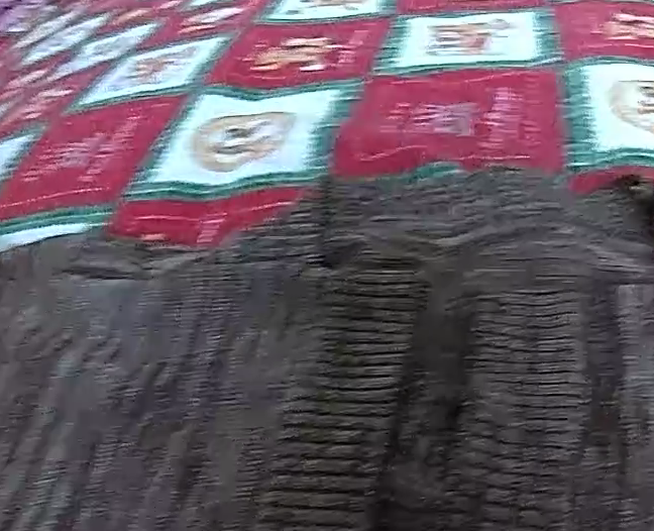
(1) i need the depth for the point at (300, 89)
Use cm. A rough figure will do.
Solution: About 32 centimeters from the camera.
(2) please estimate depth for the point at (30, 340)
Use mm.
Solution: It's roughly 201 millimeters from the lens.
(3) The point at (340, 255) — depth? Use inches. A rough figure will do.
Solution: Roughly 8 inches.
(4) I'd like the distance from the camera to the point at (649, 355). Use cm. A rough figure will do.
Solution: Roughly 14 centimeters from the viewpoint.
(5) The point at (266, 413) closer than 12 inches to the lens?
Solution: yes
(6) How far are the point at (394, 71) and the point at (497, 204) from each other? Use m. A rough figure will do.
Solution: roughly 0.14 meters
